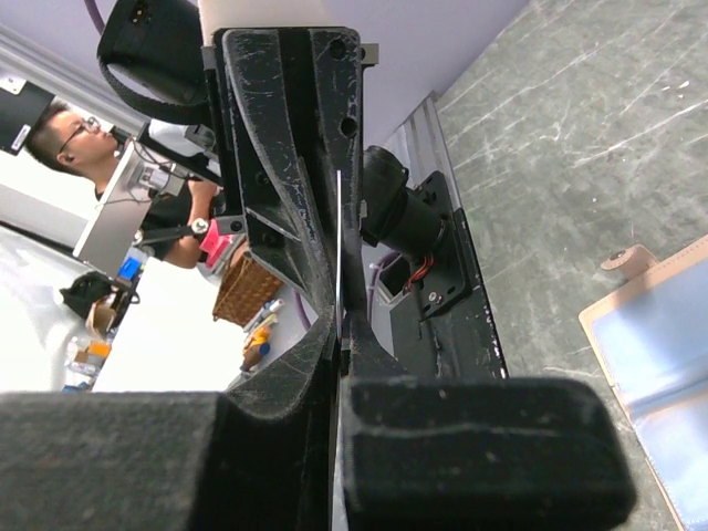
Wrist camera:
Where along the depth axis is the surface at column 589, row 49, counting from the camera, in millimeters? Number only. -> 424
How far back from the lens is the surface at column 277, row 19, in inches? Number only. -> 7.2
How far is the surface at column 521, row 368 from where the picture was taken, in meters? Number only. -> 0.333
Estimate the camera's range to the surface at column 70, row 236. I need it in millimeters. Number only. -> 2704
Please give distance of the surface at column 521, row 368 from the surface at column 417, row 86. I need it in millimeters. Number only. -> 489
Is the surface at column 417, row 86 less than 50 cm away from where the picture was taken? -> No
